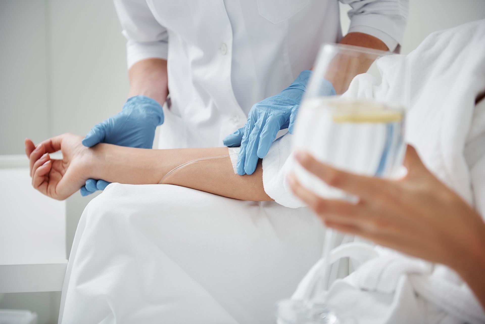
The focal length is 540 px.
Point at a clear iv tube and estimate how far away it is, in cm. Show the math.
Position in the image: (190, 163)
Edge pixels: (158, 183), (228, 154)
Apparent span = √((228 - 158)² + (183 - 154)²) = 76 px
Physical span ≈ 9.8 cm
Distance = focal length · physical span / apparent span = 540 · 9.8 / 76 = 69.6 cm
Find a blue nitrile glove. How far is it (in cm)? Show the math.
Position in the image: (270, 122)
Edge pixels: (236, 168), (311, 71)
Apparent span = √((311 - 236)² + (168 - 71)²) = 123 px
Physical span ≈ 15.3 cm
Distance = focal length · physical span / apparent span = 540 · 15.3 / 123 = 67.2 cm
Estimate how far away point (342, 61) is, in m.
0.427
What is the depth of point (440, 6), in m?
0.995
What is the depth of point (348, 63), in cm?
43.0
